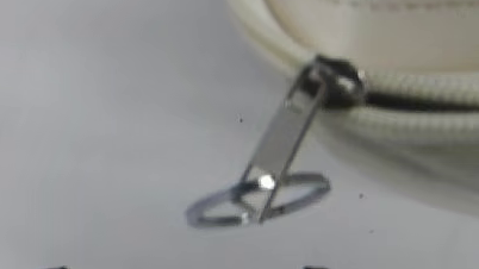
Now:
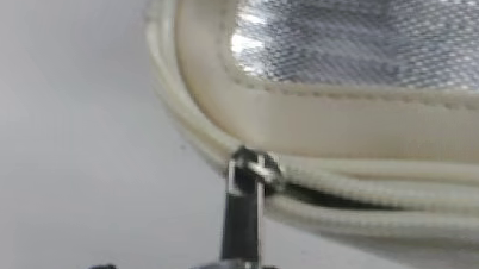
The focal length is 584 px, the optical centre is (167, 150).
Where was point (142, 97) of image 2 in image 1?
[201, 73]
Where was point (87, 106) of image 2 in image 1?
[145, 83]
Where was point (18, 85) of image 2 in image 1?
[77, 62]
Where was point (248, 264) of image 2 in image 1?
moved
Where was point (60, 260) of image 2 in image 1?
[113, 236]
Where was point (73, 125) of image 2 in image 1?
[130, 102]
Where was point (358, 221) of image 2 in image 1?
[462, 132]
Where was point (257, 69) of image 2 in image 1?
out of view
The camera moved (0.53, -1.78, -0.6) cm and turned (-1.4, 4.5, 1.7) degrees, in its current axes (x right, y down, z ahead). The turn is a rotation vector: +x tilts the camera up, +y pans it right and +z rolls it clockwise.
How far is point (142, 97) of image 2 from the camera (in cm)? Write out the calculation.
In image 1: (201, 73)
Lens distortion: small
Corrected for the turn = (201, 73) rotated by (1.4, -4.5, -1.7) degrees = (153, 58)
Shift in y = 58 - 97 = -39 px
Pixels from centre = 58 - 150 = -92 px
Depth = (focal length * move down - pixels from centre * move ahead) / shift = (584 * (-1.78) - (-92) * (-0.6)) / (-39) = (-1039.52 - 55.2) / (-39) = -1094.72 / (-39) = 28.1 cm
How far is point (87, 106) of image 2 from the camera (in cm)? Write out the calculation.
In image 1: (145, 83)
Lens distortion: small
Corrected for the turn = (145, 83) rotated by (1.4, -4.5, -1.7) degrees = (96, 69)
Shift in y = 69 - 106 = -37 px
Pixels from centre = 69 - 150 = -81 px
Depth = (focal length * move down - pixels from centre * move ahead) / shift = (584 * (-1.78) - (-81) * (-0.6)) / (-37) = (-1039.52 - 48.6) / (-37) = -1088.12 / (-37) = 29.4 cm
